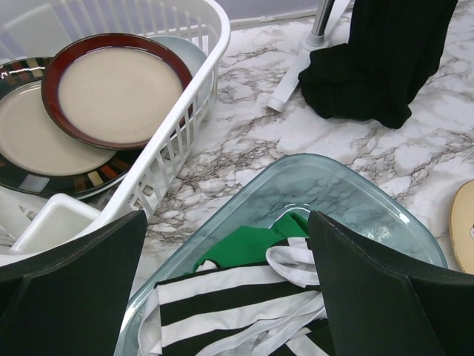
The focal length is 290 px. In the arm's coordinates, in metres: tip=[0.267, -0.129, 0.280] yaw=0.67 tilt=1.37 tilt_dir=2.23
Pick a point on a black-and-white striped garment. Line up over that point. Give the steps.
Black-and-white striped garment: pixel (235, 311)
Spot straight below the gripper: (228, 277)
Error right in the image ~ 0.008 m
Error up in the image ~ -0.032 m
Image right, in the arm's axes = (cos(yaw), sin(yaw)) = (cos(0.67), sin(0.67)) = (0.784, 0.621)
Image up, in the arm's axes = (-sin(yaw), cos(yaw)) = (-0.621, 0.784)
Move = error right * image right + error up * image up = 0.008 * (0.784, 0.621) + (-0.032) * (-0.621, 0.784) = (0.026, -0.020) m
Target = tip + move = (0.267, -0.129) + (0.026, -0.020) = (0.293, -0.149) m
Distance to move = sqrt(0.026**2 + (-0.020)**2) = 0.033 m
Already lined up (within 0.02 m)? 0.033 >= 0.02, so no
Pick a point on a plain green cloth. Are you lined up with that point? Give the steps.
Plain green cloth: pixel (246, 246)
Spot straight below the gripper: (228, 277)
Error right in the image ~ 0.020 m
Error up in the image ~ 0.040 m
Image right, in the arm's axes = (cos(yaw), sin(yaw)) = (cos(0.67), sin(0.67)) = (0.784, 0.621)
Image up, in the arm's axes = (-sin(yaw), cos(yaw)) = (-0.621, 0.784)
Move = error right * image right + error up * image up = 0.020 * (0.784, 0.621) + 0.040 * (-0.621, 0.784) = (-0.009, 0.044) m
Target = tip + move = (0.267, -0.129) + (-0.009, 0.044) = (0.258, -0.085) m
Distance to move = sqrt((-0.009)**2 + 0.044**2) = 0.045 m
Lined up (within 0.02 m)? 0.045 >= 0.02, so no
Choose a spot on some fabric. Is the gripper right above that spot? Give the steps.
Fabric: pixel (367, 78)
Spot straight below the gripper: (228, 277)
Error right in the image ~ 0.222 m
Error up in the image ~ 0.312 m
Image right, in the arm's axes = (cos(yaw), sin(yaw)) = (cos(0.67), sin(0.67)) = (0.784, 0.621)
Image up, in the arm's axes = (-sin(yaw), cos(yaw)) = (-0.621, 0.784)
Move = error right * image right + error up * image up = 0.222 * (0.784, 0.621) + 0.312 * (-0.621, 0.784) = (-0.020, 0.382) m
Target = tip + move = (0.267, -0.129) + (-0.020, 0.382) = (0.247, 0.253) m
Distance to move = sqrt((-0.020)**2 + 0.382**2) = 0.383 m
Lined up (within 0.02 m)? 0.383 >= 0.02, so no
